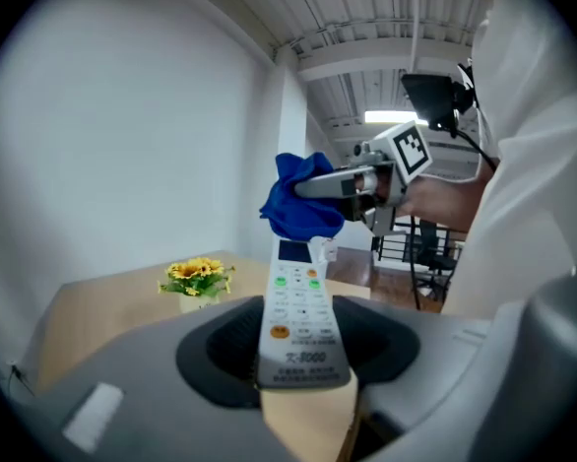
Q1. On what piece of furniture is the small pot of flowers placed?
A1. A wooden table

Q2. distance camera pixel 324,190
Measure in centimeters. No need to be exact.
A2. Approximately 17 cm.

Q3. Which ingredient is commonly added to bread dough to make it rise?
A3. Yeast

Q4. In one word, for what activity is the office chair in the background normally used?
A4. Sitting

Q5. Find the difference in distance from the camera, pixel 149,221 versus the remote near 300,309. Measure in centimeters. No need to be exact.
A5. Approximately 50 cm.

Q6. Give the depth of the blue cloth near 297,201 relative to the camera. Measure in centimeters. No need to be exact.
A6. Approximately 19 cm.

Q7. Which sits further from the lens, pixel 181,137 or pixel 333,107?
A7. Pixel 333,107.

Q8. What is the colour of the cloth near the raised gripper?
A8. Blue

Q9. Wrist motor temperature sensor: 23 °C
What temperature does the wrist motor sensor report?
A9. 23 °C

